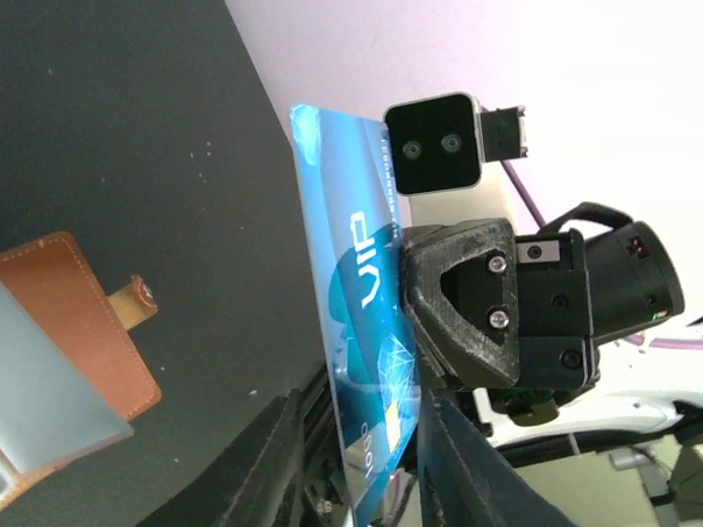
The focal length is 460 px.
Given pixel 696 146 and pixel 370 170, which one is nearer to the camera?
pixel 370 170

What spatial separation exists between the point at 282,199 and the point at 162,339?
29.8 cm

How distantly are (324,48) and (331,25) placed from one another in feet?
0.11

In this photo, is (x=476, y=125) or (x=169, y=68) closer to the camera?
(x=476, y=125)

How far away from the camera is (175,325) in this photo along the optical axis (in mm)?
342

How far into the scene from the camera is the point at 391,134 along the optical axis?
20.9 cm

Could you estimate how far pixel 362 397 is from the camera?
0.332 ft

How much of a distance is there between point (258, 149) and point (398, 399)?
0.51m

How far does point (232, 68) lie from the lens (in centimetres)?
59.6

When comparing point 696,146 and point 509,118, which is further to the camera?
point 696,146

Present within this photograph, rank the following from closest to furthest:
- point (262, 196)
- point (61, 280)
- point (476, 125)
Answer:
point (476, 125), point (61, 280), point (262, 196)

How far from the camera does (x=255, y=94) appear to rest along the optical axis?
631 mm

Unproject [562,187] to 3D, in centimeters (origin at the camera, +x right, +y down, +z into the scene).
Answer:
(30.6, -11.0, 65.5)

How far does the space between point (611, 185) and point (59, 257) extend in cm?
66.5

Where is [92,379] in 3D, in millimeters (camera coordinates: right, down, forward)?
(-130, 58, 229)

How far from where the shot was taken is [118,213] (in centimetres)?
33.1

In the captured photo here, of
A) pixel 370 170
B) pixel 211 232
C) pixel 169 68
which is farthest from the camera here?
pixel 169 68

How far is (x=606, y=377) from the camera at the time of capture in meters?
0.35

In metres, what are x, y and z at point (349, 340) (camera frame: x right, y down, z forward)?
(0.000, 0.016, 0.097)

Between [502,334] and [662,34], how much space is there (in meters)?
0.63

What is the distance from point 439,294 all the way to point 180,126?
390 millimetres

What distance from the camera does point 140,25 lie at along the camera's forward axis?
44.0 cm

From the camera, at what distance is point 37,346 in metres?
0.21
